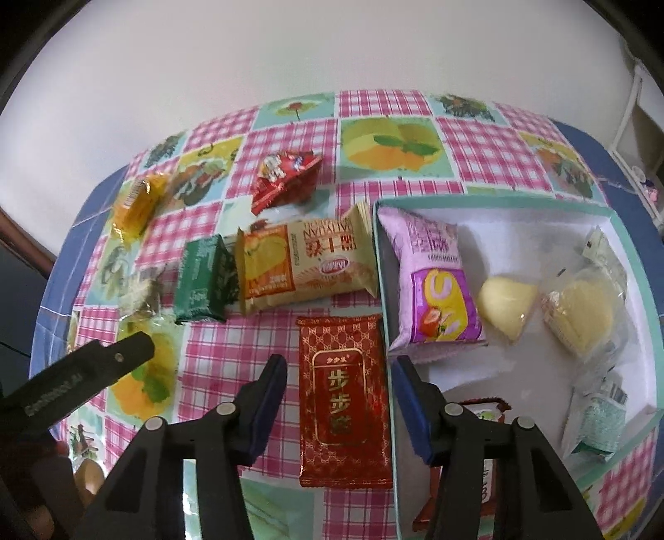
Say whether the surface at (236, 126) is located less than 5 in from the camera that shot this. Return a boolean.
false
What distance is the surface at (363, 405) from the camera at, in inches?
5.5 in
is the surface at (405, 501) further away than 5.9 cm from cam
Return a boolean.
true
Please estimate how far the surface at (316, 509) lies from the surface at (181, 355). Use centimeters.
15.8 cm
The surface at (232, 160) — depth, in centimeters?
26.7 cm
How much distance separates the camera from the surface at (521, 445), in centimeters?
5.0 cm
